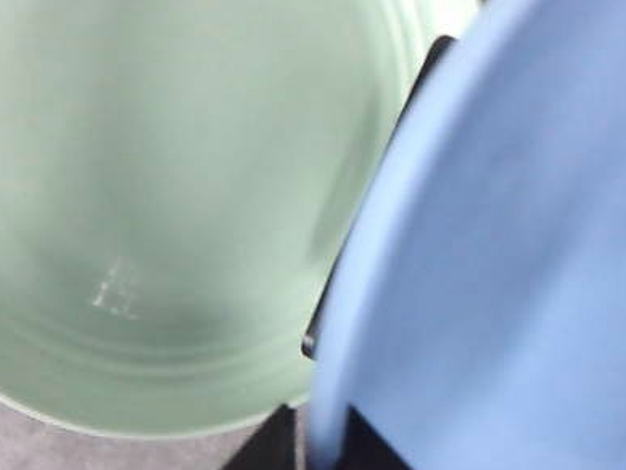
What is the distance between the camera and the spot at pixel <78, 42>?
I'd say 211 millimetres.

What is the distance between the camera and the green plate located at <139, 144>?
I'd say 229 millimetres.

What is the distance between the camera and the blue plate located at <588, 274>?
I'd say 159 millimetres.

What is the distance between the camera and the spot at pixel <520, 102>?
I'd say 129 millimetres.

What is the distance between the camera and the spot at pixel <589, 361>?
I'd say 166 millimetres.

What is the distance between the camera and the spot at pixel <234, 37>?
I'd say 233 millimetres.

